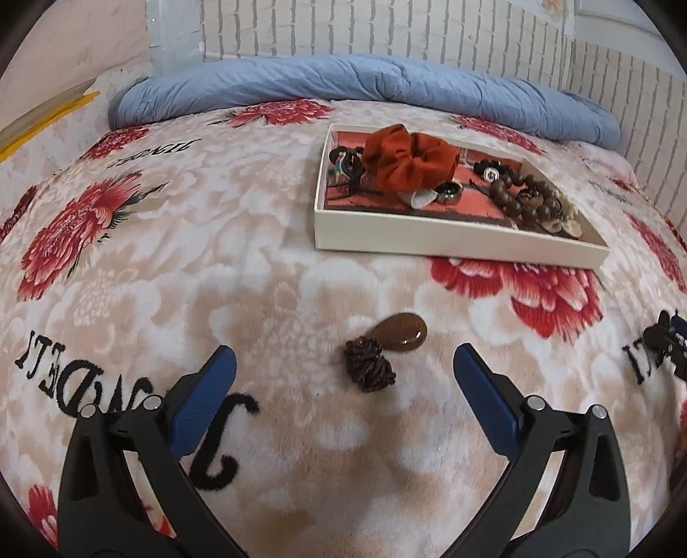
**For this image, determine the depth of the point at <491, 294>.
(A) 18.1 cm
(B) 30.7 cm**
A

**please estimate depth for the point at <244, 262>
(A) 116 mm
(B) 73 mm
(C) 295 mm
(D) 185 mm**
D

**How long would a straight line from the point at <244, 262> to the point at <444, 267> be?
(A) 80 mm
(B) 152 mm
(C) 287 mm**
B

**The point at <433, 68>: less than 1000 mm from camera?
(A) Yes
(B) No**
A

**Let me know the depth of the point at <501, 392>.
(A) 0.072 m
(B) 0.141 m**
A

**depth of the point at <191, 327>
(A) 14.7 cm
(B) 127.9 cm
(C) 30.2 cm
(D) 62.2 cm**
A

